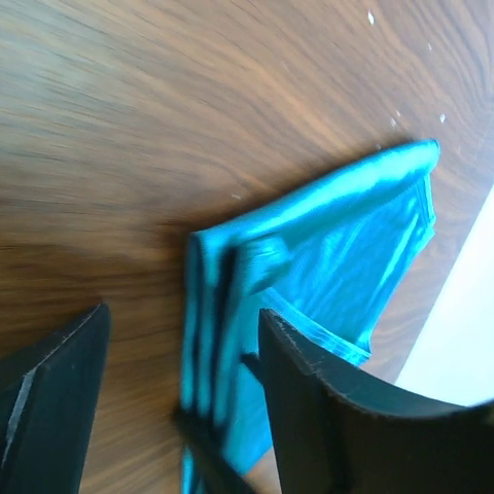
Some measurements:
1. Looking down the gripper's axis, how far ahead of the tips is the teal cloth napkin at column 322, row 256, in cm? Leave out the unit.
8.8
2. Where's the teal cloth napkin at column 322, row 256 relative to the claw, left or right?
right
